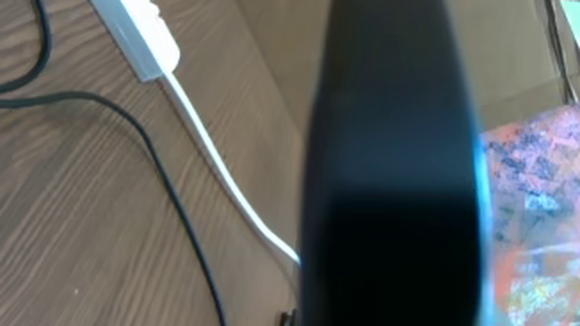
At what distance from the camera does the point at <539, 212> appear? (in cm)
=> About 101.3 cm.
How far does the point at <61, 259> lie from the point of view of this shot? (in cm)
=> Roughly 36.6 cm from the viewpoint.
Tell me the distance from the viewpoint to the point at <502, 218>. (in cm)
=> Depth: 102.8 cm.
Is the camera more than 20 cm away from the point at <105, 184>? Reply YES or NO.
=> YES
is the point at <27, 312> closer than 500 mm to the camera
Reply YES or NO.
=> YES
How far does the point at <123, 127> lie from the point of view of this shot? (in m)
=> About 0.483 m.
